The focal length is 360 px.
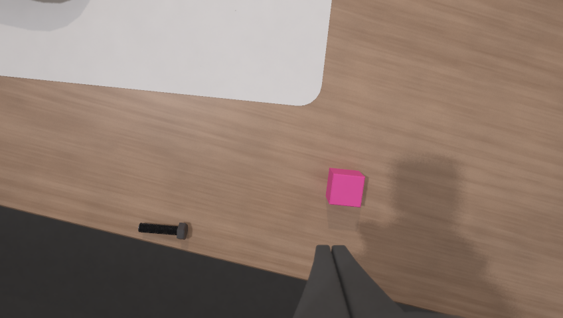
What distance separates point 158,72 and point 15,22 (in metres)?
0.111

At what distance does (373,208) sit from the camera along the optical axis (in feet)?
0.958

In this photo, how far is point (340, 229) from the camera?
0.295 metres

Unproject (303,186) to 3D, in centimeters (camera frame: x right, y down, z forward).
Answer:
(1.8, 2.2, 28.9)

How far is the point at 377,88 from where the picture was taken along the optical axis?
0.275 m

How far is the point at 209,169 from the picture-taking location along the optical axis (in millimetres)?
286

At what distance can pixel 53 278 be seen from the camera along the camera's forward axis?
575 millimetres

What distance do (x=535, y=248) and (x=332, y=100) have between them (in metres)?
0.212

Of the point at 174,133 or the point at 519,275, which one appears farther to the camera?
the point at 519,275

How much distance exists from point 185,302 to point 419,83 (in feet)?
1.720

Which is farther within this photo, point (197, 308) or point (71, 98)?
point (197, 308)

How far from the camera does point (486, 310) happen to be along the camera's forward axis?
1.011 feet

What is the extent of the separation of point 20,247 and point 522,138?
2.511 ft

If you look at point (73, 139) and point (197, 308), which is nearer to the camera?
point (73, 139)

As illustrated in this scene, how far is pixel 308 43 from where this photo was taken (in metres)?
0.269

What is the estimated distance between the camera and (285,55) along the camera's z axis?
0.887 feet

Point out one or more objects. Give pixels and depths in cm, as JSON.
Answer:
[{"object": "bolt", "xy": [165, 229], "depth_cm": 28.5}, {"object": "cube", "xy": [344, 187], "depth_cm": 26.4}]

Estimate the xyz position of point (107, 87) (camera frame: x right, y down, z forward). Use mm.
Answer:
(-134, -56, 275)
